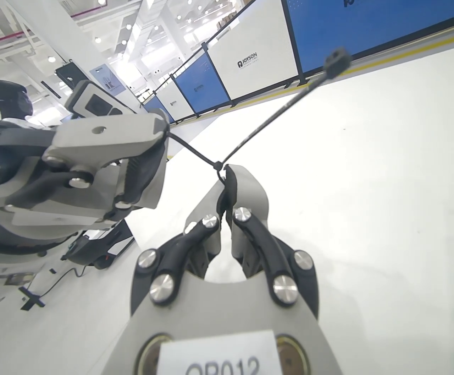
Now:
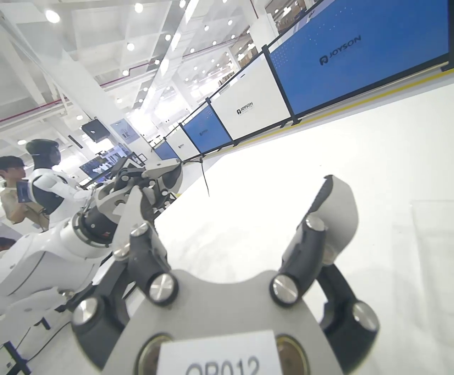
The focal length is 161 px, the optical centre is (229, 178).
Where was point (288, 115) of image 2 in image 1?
[296, 73]
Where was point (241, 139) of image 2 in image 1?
[240, 98]
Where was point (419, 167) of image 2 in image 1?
out of view
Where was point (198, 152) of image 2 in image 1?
[192, 112]
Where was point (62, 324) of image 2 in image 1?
[66, 269]
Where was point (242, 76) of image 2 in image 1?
[245, 16]
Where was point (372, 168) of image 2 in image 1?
[416, 133]
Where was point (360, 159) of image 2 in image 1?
[398, 121]
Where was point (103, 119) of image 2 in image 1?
[79, 63]
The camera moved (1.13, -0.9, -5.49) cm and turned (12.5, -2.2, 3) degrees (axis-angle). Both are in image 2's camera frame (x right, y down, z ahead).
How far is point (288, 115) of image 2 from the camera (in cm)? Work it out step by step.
Match in image 1: (296, 73)
Lens distortion: small
Without the rotation = (296, 73) rotated by (-12.5, 2.2, -3) degrees = (291, 113)
Disparity in x = 291 - 288 = 3 px, too small to triangulate
Depth by eye: about 245.5 cm
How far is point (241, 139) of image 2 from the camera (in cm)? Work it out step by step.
Match in image 1: (240, 98)
Lens distortion: small
Without the rotation = (240, 98) rotated by (-12.5, 2.2, -3) degrees = (242, 137)
Disparity in y = 137 - 139 = -2 px, too small to triangulate
Depth by eye: about 322.4 cm
